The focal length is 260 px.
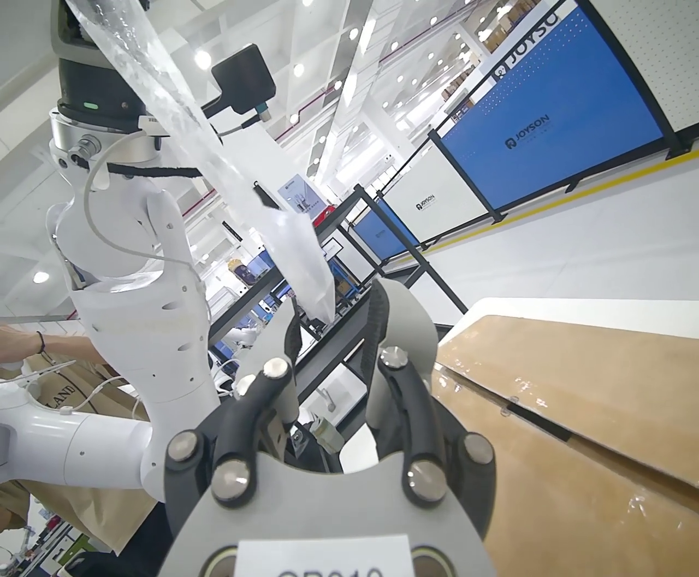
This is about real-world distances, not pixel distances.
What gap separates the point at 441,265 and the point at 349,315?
6.303ft

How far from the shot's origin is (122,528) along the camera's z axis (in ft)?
1.788

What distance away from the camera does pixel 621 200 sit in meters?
1.382

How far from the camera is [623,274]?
1.048m

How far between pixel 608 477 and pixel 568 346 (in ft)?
0.421

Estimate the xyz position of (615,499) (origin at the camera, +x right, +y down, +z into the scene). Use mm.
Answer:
(173, 130, 146)

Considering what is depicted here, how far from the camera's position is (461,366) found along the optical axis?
33.9 cm

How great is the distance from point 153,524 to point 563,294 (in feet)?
5.685

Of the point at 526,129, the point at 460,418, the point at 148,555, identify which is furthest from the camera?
the point at 526,129

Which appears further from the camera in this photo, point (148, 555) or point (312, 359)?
point (312, 359)

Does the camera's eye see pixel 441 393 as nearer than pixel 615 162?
Yes

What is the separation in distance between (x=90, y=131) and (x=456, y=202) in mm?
3106

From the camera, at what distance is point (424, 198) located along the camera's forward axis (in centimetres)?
314.0

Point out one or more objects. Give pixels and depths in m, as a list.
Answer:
- box [573, 393]: 0.212 m

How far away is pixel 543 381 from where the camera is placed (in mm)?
243

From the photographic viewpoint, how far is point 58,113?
165mm

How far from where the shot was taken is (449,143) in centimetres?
244.4

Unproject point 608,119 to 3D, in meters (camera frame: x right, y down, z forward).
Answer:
(1.698, -1.078, 1.467)
